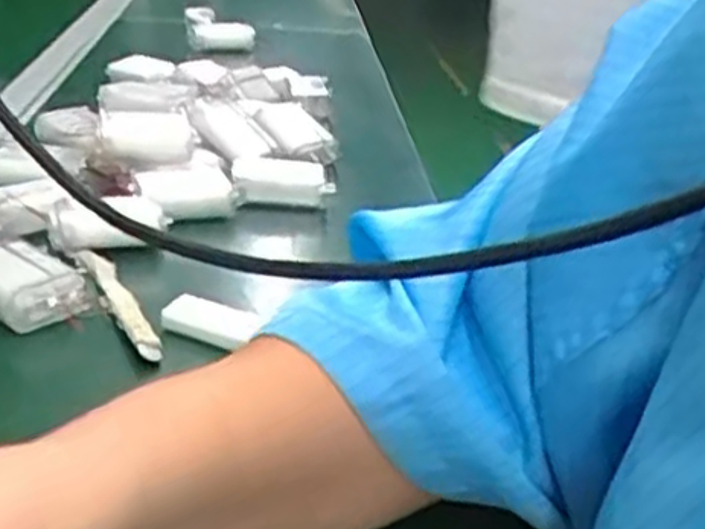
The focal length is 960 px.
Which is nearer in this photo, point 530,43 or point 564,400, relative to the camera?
point 564,400

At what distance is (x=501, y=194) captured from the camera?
308 millimetres

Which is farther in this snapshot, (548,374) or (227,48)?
(227,48)

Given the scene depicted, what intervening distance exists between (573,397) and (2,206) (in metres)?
0.365

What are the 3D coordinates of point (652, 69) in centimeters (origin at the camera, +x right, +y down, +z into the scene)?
(8.2, -5.3, 26.3)

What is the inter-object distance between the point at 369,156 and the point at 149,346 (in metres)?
0.642

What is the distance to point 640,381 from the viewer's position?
0.859 feet

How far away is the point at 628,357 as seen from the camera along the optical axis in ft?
0.866

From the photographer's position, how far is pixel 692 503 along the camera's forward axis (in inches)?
8.77

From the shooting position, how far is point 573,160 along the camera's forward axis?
0.278m

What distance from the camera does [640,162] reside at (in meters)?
0.260

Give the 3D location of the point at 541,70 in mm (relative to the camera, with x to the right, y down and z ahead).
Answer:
(125, -128, 637)

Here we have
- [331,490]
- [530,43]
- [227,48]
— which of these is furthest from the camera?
[227,48]

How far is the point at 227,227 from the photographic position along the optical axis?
589 millimetres

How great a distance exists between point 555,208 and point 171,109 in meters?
0.440

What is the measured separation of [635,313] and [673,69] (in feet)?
0.218

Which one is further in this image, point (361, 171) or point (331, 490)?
point (361, 171)

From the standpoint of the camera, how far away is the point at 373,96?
1041 millimetres

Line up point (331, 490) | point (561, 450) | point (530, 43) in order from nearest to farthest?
1. point (331, 490)
2. point (561, 450)
3. point (530, 43)

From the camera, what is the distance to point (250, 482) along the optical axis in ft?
0.775

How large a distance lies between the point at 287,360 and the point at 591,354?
3.40 inches

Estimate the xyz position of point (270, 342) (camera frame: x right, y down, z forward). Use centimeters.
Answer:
(-2.4, 2.3, 28.1)

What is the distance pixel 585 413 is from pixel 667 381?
50 millimetres
